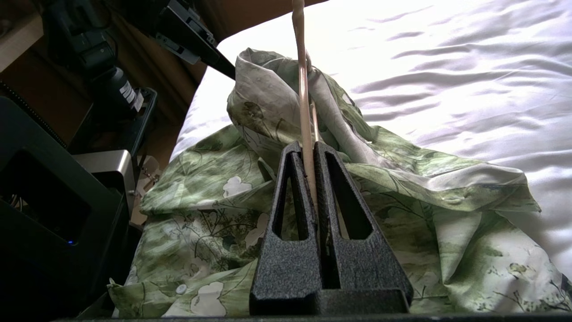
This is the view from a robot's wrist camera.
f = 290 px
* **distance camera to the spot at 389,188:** 256 mm
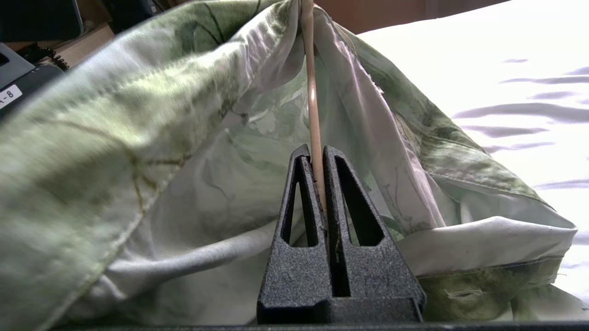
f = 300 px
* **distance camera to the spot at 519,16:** 517 mm
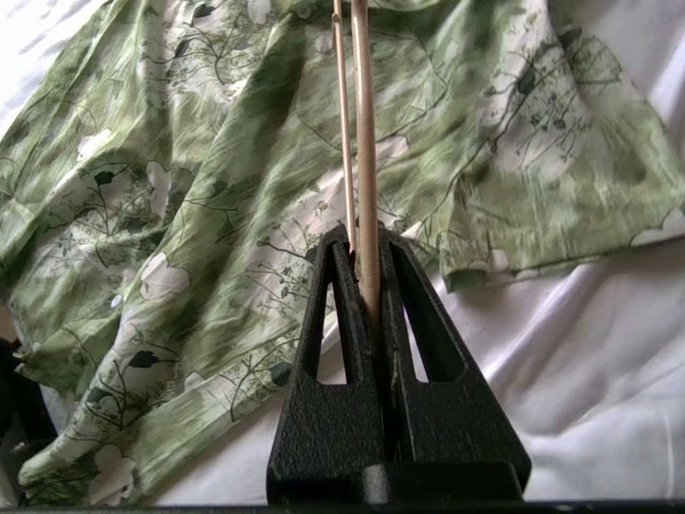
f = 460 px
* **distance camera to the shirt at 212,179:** 371 mm
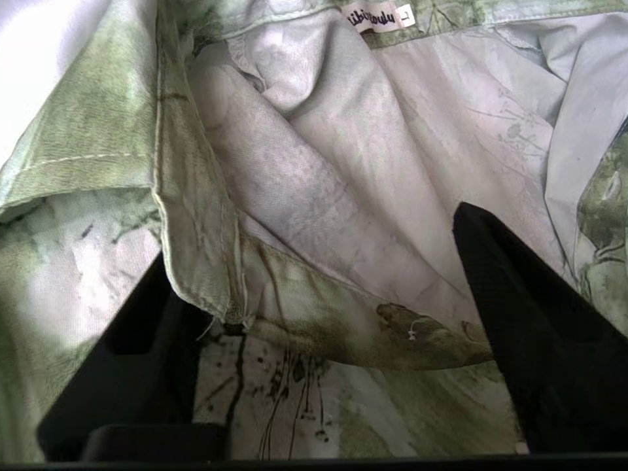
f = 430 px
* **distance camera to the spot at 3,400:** 92 mm
